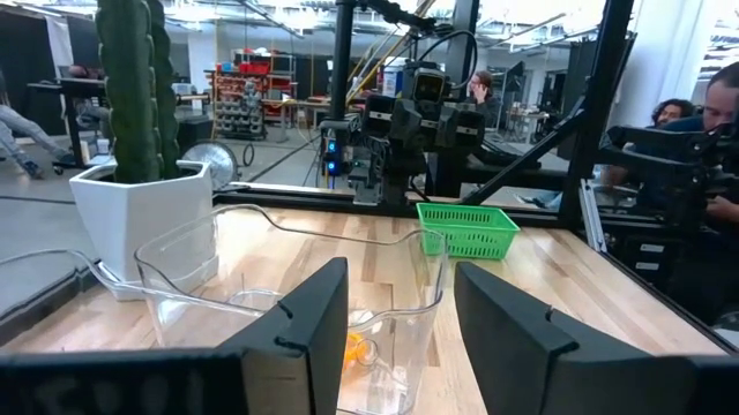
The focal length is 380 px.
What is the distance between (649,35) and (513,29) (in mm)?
1117

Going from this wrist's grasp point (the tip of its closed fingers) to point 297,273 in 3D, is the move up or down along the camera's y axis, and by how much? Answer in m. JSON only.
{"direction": "down", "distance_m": 0.050}

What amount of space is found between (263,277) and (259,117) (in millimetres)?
3861

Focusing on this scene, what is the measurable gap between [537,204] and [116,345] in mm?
691

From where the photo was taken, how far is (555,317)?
72 mm

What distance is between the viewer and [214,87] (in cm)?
377.3

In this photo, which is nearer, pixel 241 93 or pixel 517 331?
pixel 517 331

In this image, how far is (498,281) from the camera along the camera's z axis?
0.091 m

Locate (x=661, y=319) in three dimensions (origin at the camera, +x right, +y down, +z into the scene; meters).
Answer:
(0.293, 0.111, 0.375)

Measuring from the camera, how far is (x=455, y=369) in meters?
0.299

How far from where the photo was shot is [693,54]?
297.6 cm

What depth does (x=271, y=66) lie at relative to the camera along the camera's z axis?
12.773ft

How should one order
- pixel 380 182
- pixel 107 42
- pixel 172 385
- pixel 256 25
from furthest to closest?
pixel 256 25
pixel 380 182
pixel 107 42
pixel 172 385

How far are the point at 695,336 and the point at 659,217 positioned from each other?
495 mm

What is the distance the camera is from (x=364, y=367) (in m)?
0.296

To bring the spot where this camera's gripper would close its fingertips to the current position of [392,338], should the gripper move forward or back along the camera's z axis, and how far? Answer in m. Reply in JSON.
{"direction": "forward", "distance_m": 0.211}

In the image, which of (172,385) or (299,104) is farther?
(299,104)

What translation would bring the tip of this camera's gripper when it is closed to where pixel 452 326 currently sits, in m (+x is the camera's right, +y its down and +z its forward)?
(0.064, 0.089, 0.238)

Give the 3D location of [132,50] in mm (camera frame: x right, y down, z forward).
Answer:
(-238, -160, 366)

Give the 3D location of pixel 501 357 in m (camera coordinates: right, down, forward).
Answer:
(0.027, 0.031, 0.078)

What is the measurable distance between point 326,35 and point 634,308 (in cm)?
403.1

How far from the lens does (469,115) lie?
599 mm

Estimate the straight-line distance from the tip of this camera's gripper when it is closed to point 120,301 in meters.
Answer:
0.350

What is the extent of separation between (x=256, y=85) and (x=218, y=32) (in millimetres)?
670

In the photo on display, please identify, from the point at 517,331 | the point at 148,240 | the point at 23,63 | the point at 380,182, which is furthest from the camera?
the point at 23,63

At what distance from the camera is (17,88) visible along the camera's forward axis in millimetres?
3041

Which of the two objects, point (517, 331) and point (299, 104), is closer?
point (517, 331)
